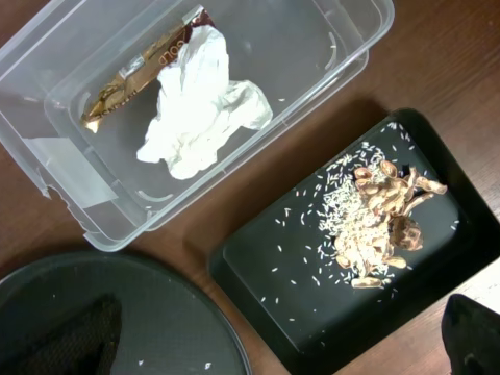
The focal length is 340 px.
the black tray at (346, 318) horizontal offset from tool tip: Right: 8 centimeters.
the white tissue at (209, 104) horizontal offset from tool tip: Left: 7 centimeters.
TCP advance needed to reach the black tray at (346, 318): 22 centimeters.
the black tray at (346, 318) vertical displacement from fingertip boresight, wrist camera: Down: 23 centimeters.
